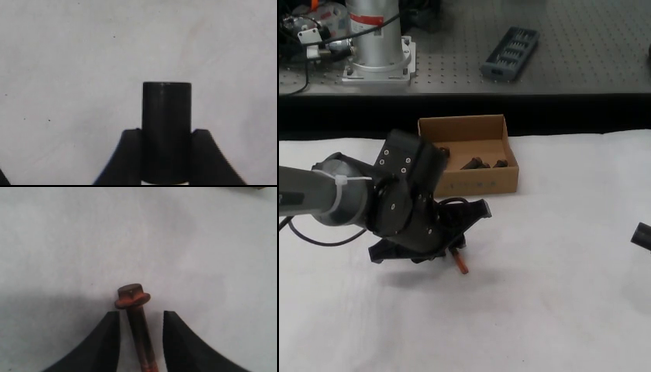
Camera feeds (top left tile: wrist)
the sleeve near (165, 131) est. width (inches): 0.7
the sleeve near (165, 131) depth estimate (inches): 4.4
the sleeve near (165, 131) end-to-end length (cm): 3.2
